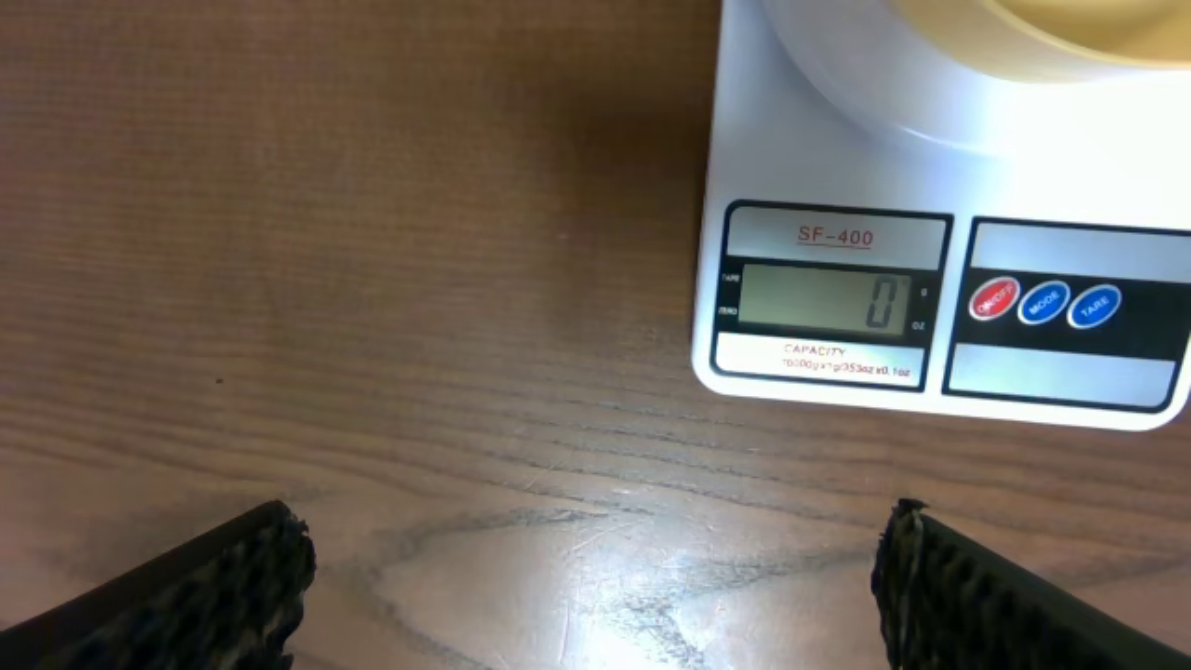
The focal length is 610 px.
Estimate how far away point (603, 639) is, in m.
0.221
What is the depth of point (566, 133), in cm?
21.0
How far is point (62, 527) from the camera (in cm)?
23.6
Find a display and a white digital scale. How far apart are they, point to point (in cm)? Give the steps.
Display: pixel (842, 300), depth ~ 18.7 cm
White digital scale: pixel (944, 254), depth ~ 18.2 cm
Gap across the image ~ 3.2 cm
Depth gap = 18.7 - 18.2 = 0.5 cm
Distance = sqrt(gap across the image**2 + depth gap**2) = sqrt(3.2**2 + 0.5**2) = 3.2 cm
